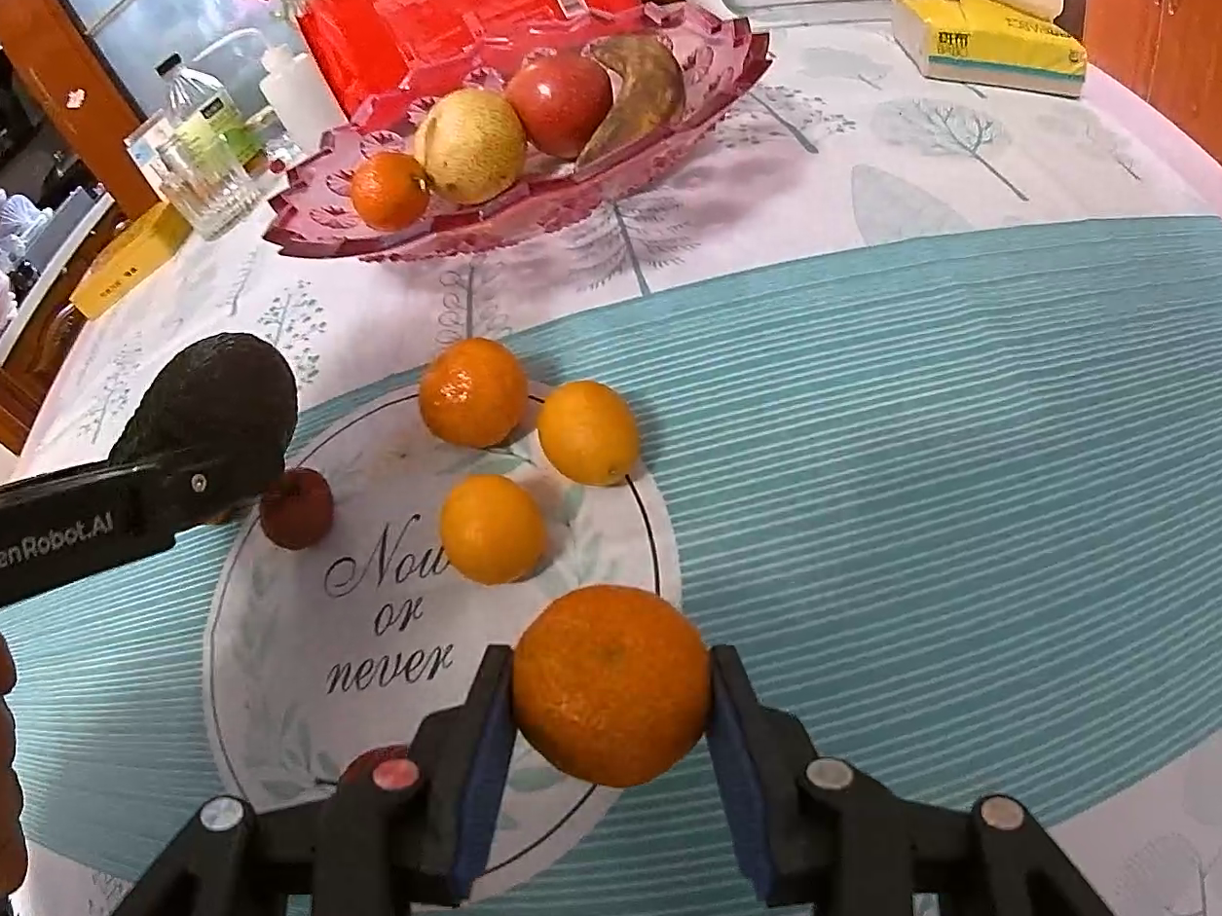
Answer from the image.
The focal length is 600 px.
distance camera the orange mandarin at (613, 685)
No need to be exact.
4 in or so.
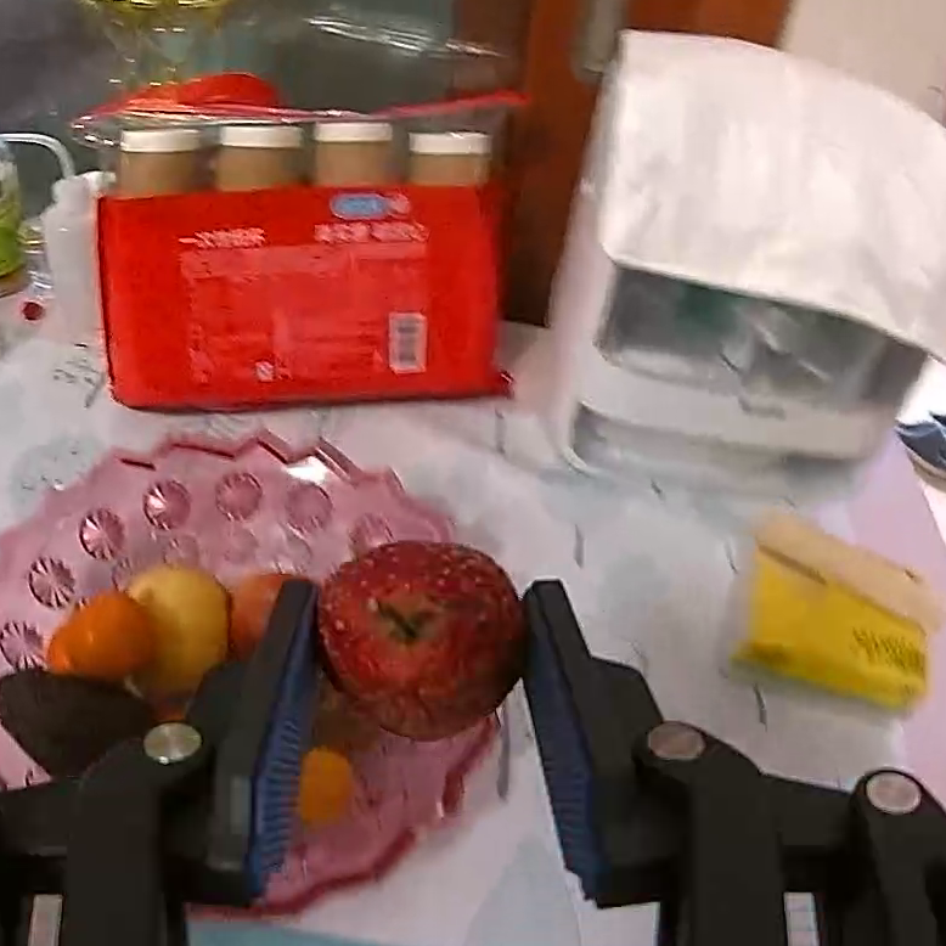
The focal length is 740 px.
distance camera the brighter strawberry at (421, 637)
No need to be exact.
4 in or so.
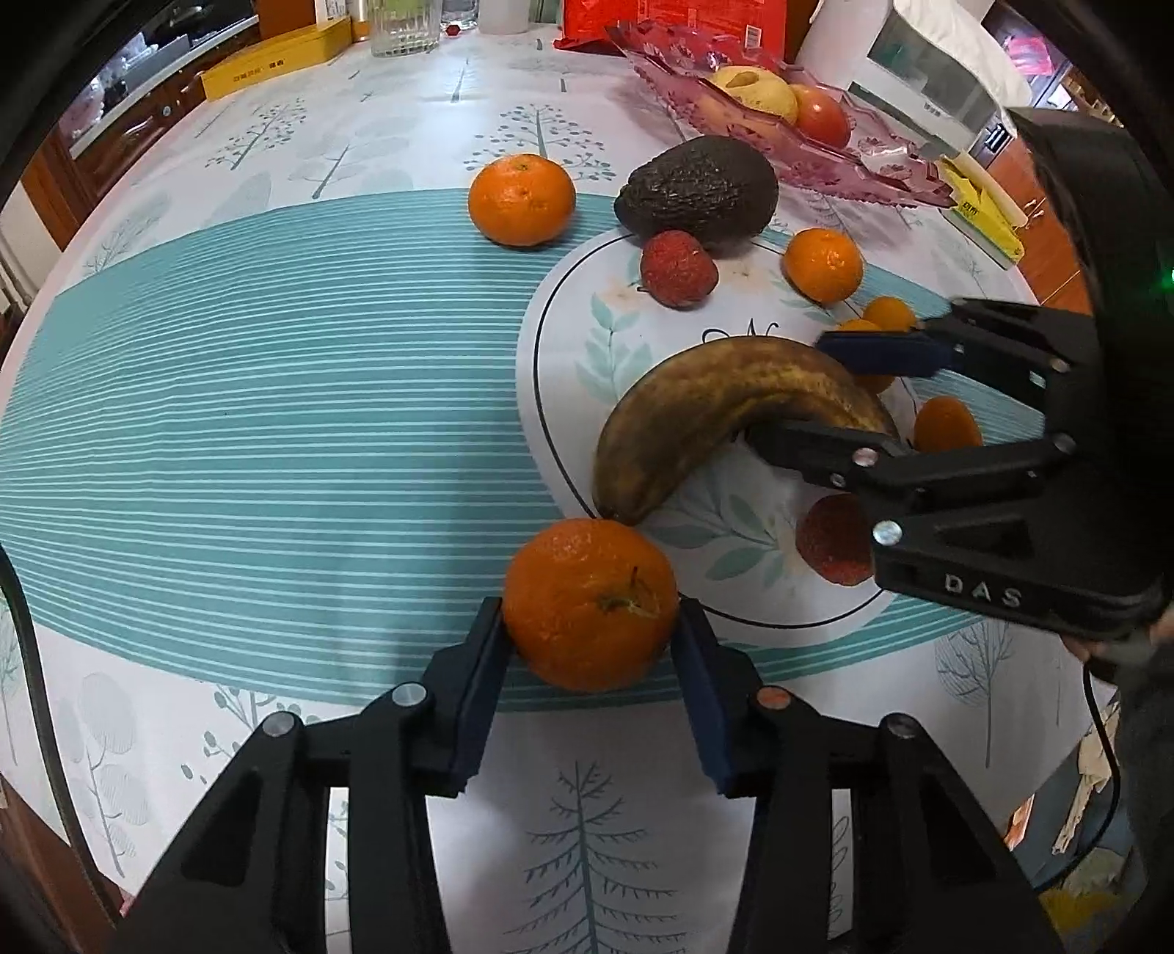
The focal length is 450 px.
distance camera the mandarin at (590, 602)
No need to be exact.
4 in or so.
